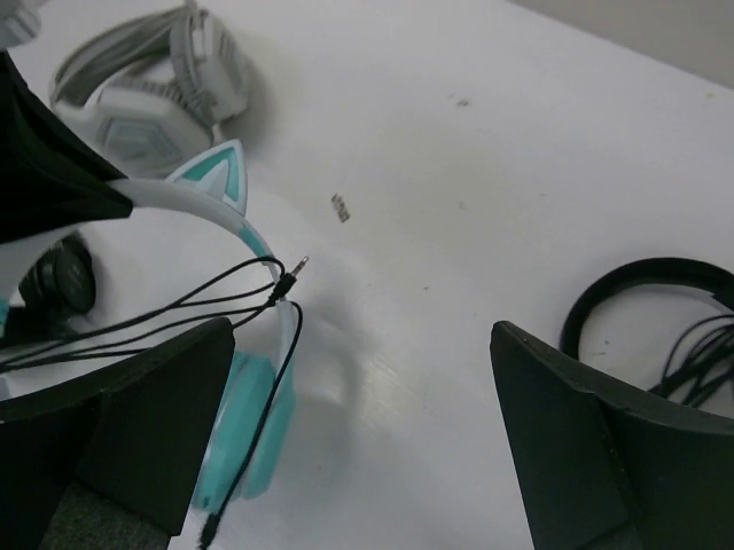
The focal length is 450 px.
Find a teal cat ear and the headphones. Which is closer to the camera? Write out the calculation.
Teal cat ear: at (215, 172), depth ≈ 28.0 cm
Headphones: at (146, 125), depth ≈ 39.9 cm
Comparison: 28.0 < 39.9
Closer to the camera: teal cat ear
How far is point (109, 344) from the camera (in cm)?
41.3
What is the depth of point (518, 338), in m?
0.122
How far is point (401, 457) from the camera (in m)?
0.345
